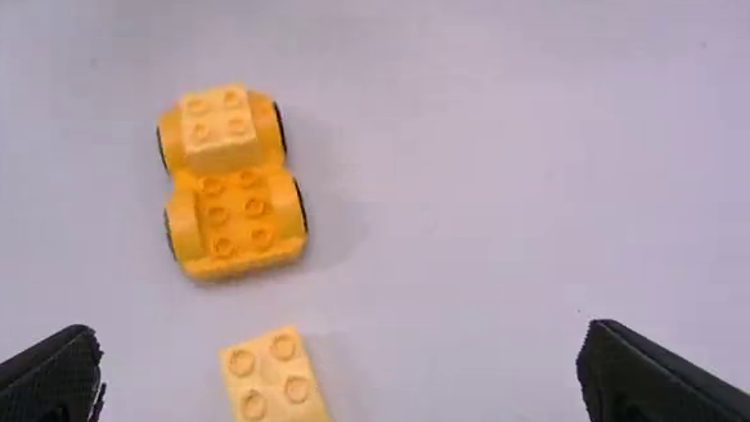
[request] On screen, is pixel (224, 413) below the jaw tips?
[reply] yes
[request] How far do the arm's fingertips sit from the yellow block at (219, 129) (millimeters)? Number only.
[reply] 152
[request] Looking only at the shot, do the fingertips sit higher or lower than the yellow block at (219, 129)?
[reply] lower
